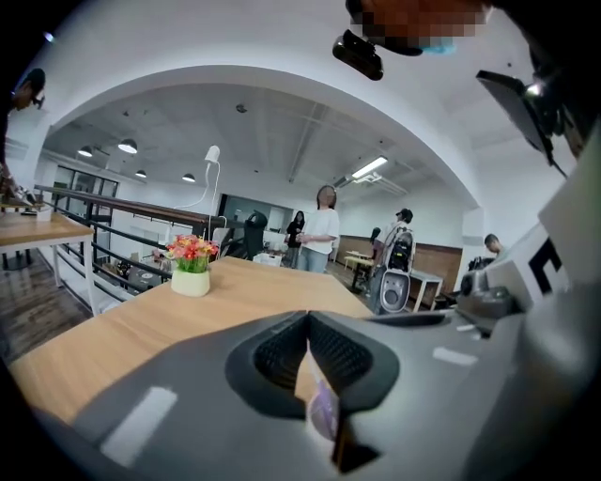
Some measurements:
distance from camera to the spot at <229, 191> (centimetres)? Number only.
476
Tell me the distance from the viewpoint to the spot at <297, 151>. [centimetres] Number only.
362
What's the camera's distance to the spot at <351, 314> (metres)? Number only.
0.49
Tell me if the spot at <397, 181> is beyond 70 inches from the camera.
yes
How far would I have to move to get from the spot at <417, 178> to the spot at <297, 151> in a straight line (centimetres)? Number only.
336
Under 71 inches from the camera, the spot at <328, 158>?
no
